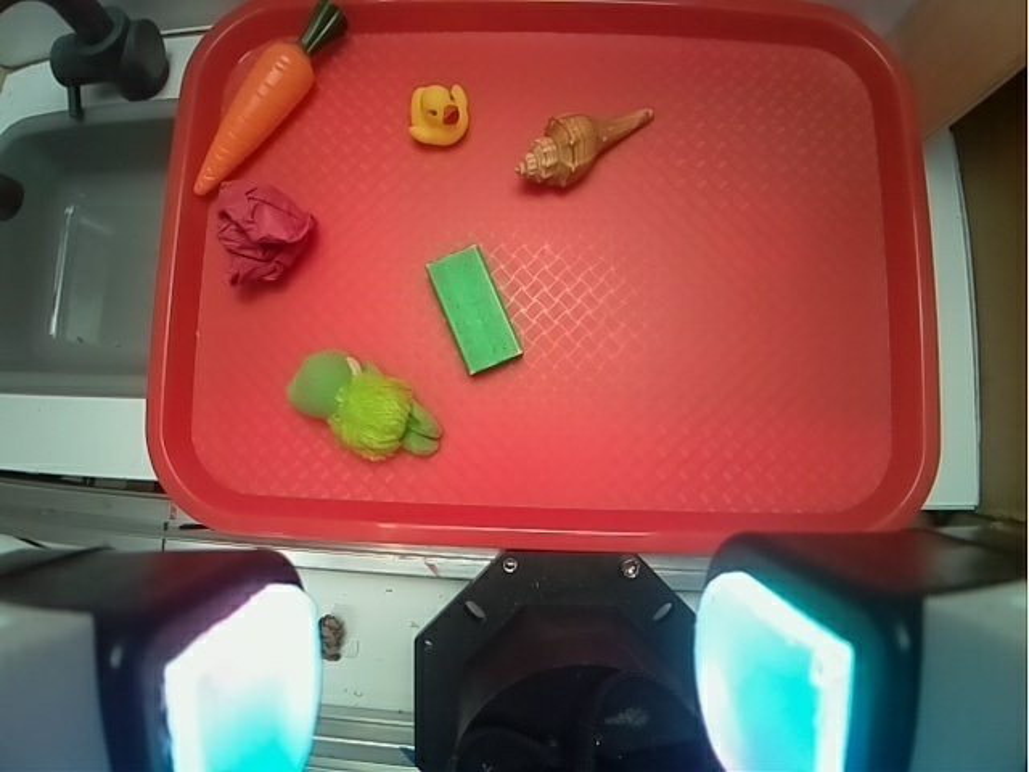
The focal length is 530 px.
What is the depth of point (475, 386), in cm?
28.2
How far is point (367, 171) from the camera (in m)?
0.293
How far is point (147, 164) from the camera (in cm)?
33.5
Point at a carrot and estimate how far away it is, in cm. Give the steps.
Pixel: (258, 106)
Opposite edges: (241, 82), (288, 113)
Size in pixels = √((288 - 241)² + (113 - 82)²) = 56 px
True size ≈ 3.0 cm
Depth = focal length · true size / size in pixels = 530 · 3.0 / 56 = 28.4 cm
